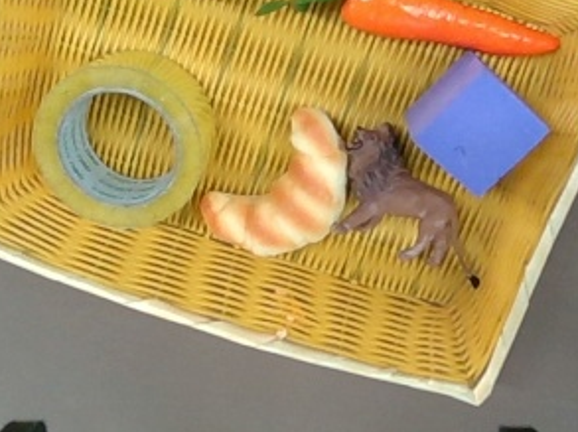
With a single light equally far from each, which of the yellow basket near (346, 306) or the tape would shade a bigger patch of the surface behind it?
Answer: The yellow basket
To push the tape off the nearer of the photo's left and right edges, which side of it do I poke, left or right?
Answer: Right
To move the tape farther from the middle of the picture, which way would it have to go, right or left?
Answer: Left
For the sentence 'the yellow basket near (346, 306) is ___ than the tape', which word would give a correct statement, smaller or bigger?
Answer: Bigger
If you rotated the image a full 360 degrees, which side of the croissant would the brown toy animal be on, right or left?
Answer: Right
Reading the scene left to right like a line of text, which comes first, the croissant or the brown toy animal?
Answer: The croissant
